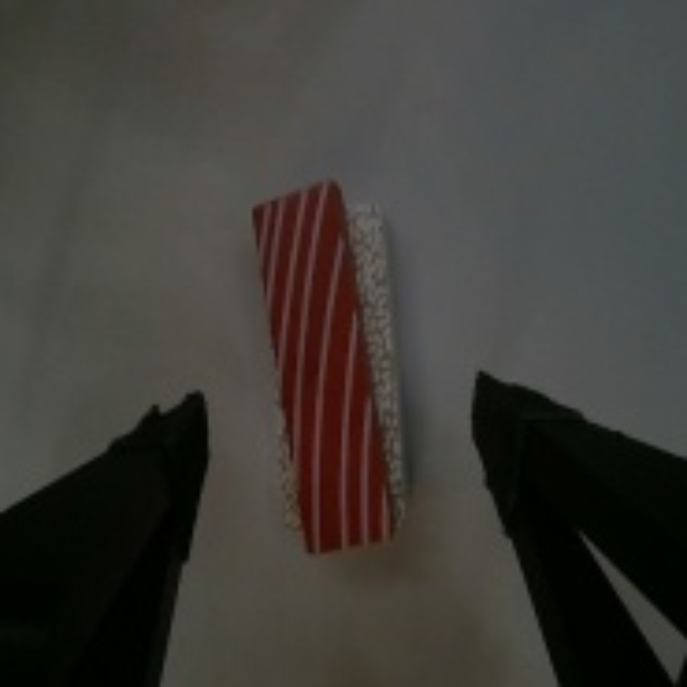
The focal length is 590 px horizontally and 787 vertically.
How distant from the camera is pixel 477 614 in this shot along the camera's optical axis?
17.9 centimetres

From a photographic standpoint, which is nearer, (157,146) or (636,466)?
(636,466)

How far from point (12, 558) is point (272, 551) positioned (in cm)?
12.2

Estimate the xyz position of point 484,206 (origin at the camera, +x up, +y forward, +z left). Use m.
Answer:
(0.031, 0.180, -0.043)

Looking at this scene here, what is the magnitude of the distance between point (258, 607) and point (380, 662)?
0.043m

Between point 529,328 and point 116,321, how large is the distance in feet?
0.464

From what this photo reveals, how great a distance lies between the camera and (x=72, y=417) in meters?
0.212

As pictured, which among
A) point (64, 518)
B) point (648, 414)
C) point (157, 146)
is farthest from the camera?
point (157, 146)

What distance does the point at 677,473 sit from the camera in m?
0.095

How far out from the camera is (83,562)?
0.079m

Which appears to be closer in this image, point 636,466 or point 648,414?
point 636,466

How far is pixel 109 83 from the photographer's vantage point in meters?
0.211

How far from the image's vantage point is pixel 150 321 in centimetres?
20.5

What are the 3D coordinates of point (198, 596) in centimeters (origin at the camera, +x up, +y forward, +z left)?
(-6.6, 20.0, 5.1)

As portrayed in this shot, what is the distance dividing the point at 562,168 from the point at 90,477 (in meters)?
0.143

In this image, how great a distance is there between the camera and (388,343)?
178 mm

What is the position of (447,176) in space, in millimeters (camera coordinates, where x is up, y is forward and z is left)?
(39, 183, -32)

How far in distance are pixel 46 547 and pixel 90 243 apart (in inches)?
5.87

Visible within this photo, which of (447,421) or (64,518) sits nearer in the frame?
(64,518)

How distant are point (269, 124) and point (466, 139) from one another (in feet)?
0.213

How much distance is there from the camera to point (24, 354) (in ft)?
0.715

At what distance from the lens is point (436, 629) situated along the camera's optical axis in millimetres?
182

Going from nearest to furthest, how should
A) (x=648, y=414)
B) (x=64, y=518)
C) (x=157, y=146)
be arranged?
(x=64, y=518)
(x=648, y=414)
(x=157, y=146)
